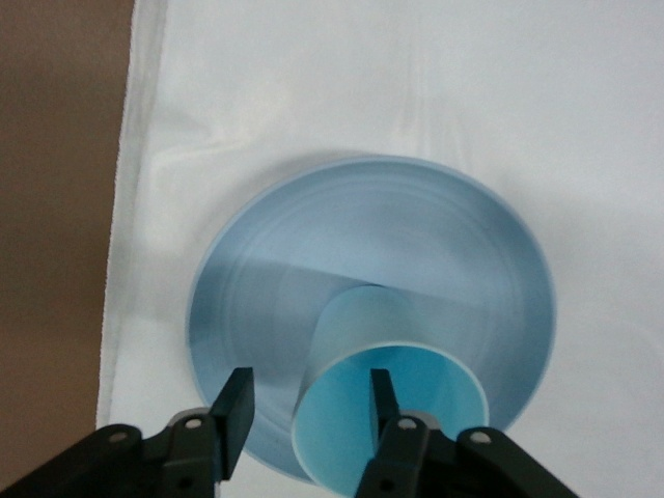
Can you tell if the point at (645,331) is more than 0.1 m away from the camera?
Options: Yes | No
Yes
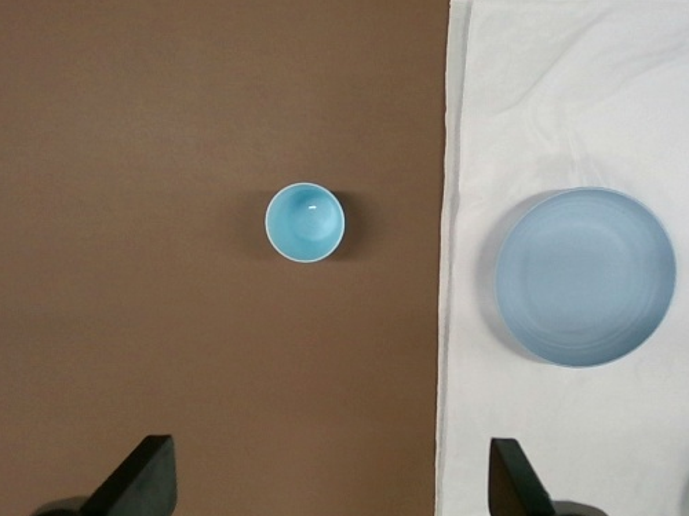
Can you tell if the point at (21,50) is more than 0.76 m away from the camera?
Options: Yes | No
No
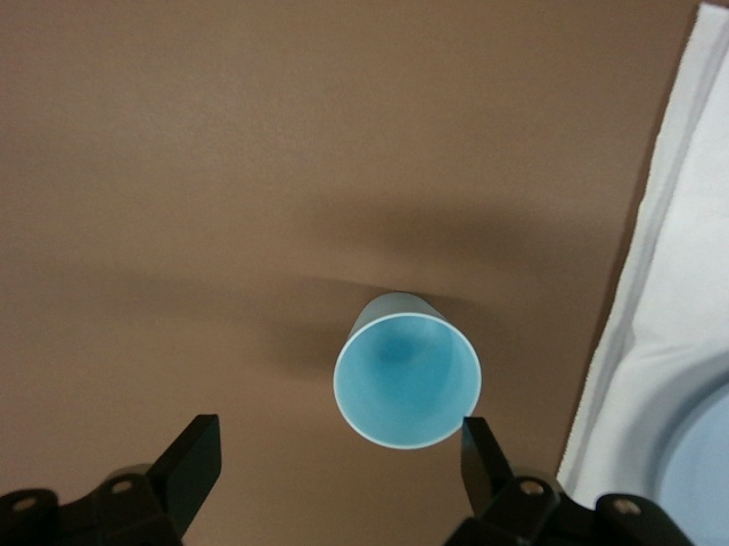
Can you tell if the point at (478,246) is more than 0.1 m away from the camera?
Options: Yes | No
Yes
